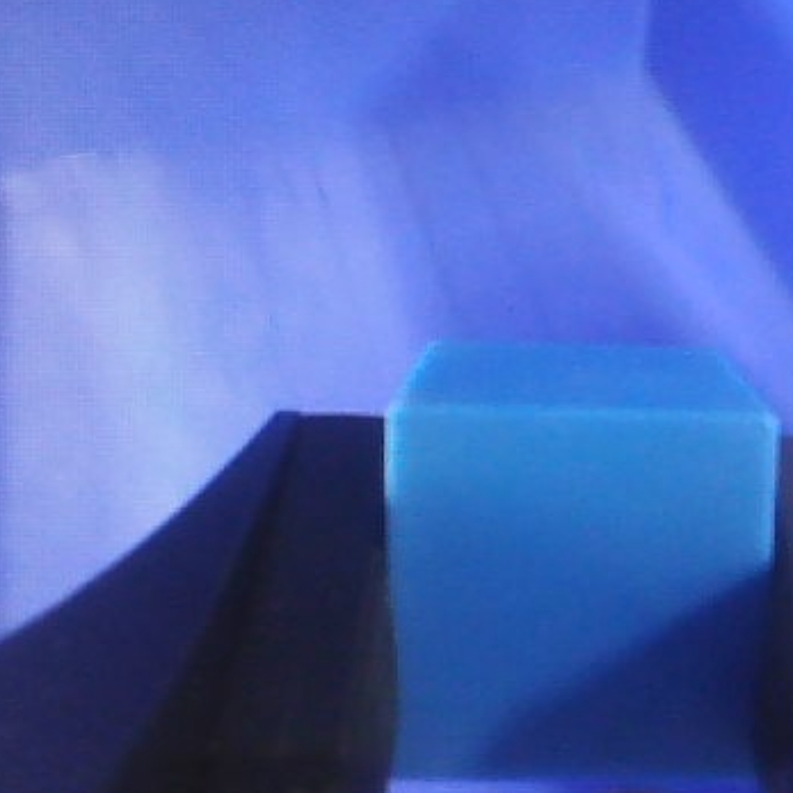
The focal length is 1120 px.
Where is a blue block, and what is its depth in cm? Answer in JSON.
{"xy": [583, 487], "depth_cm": 9.3}
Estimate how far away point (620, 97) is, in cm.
50.8
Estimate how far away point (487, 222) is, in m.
0.45
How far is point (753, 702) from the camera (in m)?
0.10
